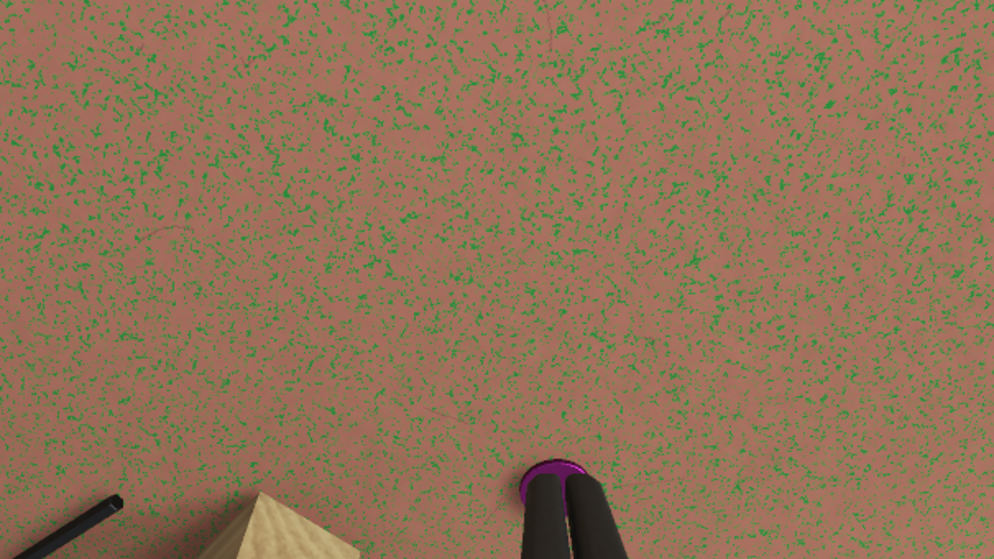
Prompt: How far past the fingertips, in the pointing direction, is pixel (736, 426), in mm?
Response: Around 87 mm to go.

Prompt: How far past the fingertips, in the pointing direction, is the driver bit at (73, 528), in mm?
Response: Around 79 mm to go.

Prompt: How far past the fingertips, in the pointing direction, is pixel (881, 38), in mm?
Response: Around 89 mm to go.

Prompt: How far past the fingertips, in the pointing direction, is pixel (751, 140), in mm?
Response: Around 88 mm to go.

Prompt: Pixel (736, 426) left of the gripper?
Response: no

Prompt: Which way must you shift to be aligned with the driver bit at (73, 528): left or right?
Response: It's left for the driver bit at (73, 528).

